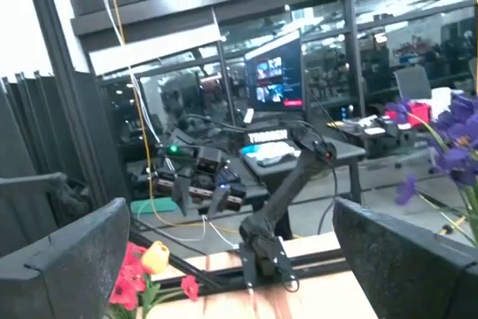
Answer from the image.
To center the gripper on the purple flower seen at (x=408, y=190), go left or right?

Right

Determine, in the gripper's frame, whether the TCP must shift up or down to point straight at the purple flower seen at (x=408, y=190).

Down

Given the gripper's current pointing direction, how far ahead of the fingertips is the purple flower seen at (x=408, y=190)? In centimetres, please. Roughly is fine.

18 centimetres

